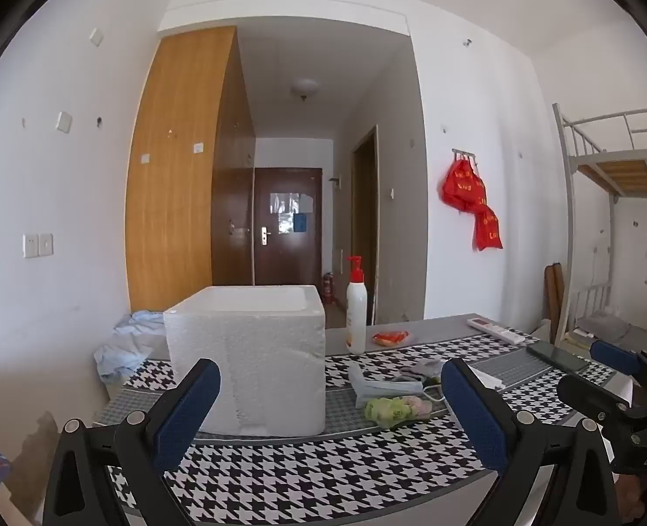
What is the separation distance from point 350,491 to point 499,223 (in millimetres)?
1968

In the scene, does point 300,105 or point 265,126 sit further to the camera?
point 265,126

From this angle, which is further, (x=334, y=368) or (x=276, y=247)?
(x=276, y=247)

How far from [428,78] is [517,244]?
1398 mm

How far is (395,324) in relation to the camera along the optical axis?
70.4 centimetres

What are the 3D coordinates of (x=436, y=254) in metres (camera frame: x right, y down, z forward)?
(0.696, -0.061, 1.549)

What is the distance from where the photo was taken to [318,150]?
12.989ft

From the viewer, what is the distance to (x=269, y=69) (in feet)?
6.490

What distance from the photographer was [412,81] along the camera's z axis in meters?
1.518

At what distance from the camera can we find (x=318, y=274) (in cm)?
412.5

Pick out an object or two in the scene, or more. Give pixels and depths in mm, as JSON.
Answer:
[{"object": "red packet", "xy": [391, 337], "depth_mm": 564}, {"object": "blue face mask", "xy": [382, 386], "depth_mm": 329}, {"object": "white pump bottle", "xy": [356, 310], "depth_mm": 522}, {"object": "houndstooth table", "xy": [328, 471], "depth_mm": 221}, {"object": "white foam box", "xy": [250, 358], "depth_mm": 262}]

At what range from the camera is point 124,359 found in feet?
2.982

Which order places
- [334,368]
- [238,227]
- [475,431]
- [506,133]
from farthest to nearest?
[238,227], [506,133], [334,368], [475,431]

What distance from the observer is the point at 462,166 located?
1468 millimetres

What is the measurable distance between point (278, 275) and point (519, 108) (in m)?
3.760

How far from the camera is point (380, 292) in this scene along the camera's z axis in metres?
2.291

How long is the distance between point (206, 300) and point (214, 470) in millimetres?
228

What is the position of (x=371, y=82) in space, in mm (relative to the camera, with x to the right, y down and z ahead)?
(461, -1821, 2223)
